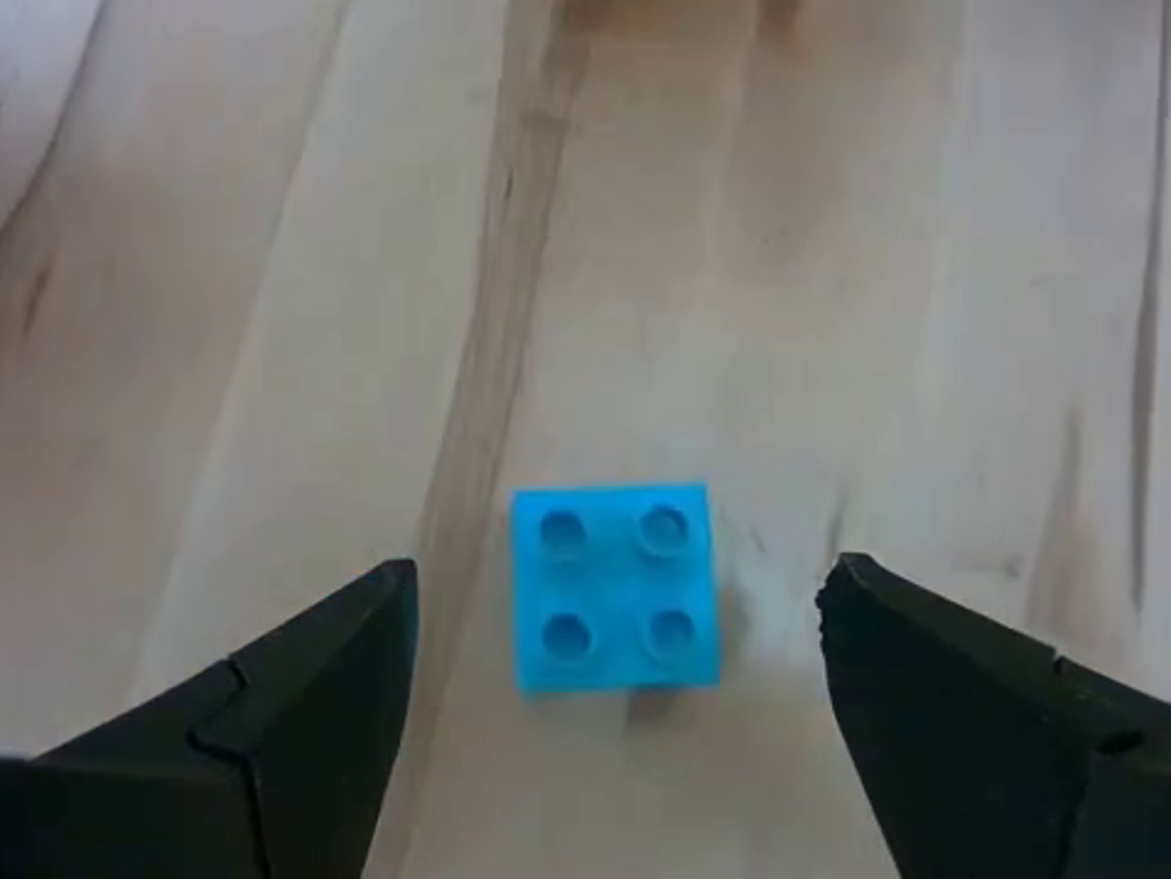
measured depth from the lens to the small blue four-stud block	0.126m
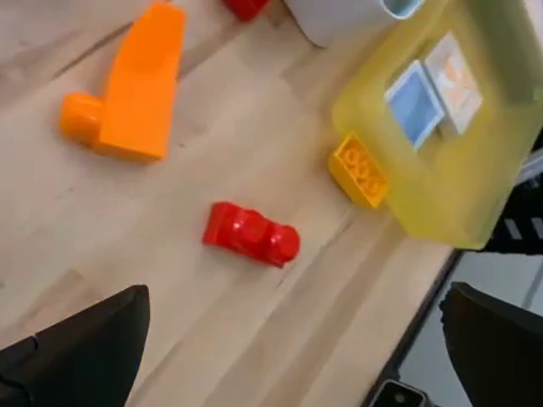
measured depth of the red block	0.270m
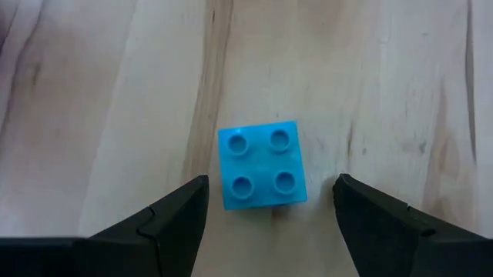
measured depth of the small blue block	0.094m
